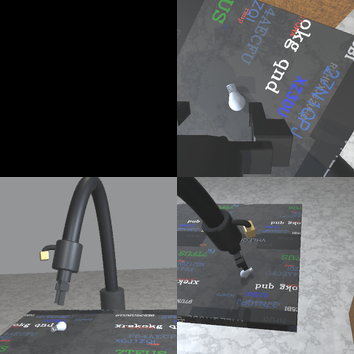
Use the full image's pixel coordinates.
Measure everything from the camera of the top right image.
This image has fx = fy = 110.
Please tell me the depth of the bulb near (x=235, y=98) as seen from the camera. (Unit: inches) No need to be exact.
6
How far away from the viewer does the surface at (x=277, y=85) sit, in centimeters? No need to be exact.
18
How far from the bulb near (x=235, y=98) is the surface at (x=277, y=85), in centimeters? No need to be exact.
7
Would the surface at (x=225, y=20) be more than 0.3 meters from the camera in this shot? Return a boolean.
False
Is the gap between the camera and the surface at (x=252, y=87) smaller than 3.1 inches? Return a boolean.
False
